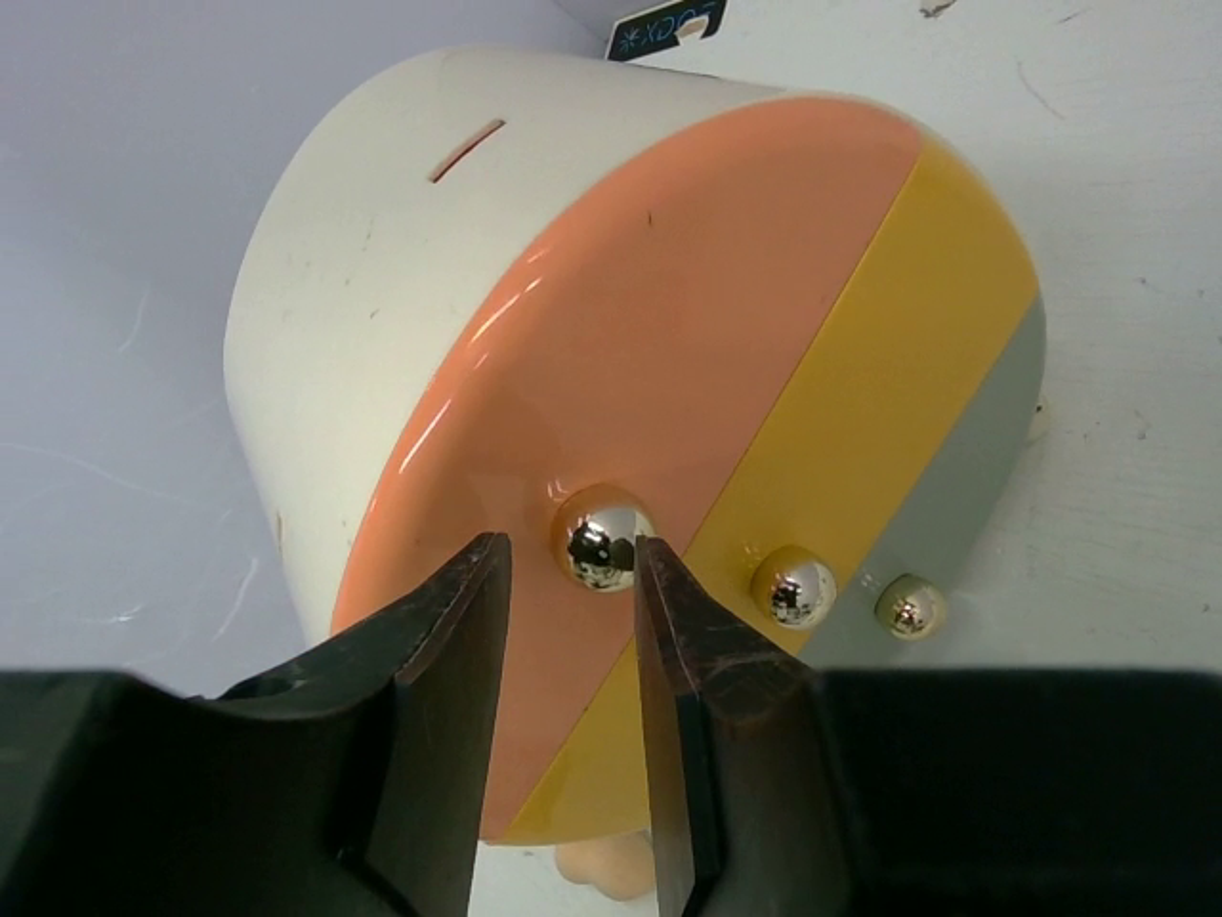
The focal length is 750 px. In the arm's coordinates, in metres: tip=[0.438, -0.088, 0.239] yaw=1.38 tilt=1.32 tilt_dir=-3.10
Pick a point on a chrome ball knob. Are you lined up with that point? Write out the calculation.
Chrome ball knob: pixel (604, 537)
Where the gripper would land if lowered straight down: (601, 558)
Error right in the picture ≈ 0.001 m
Error up in the picture ≈ 0.004 m
Picture right, in the arm's axes = (cos(yaw), sin(yaw)) = (cos(1.38), sin(1.38)) = (0.190, 0.982)
Picture up, in the arm's axes = (-sin(yaw), cos(yaw)) = (-0.982, 0.190)
Move = error right · picture right + error up · picture up = 0.001 · (0.190, 0.982) + 0.004 · (-0.982, 0.190) = (-0.004, 0.002) m
Target = tip + move = (0.438, -0.088) + (-0.004, 0.002) = (0.434, -0.086) m
Length of the move = √((-0.004)² + 0.002²) = 0.004 m
Lined up (within 0.02 m)? 0.004 < 0.02, so yes
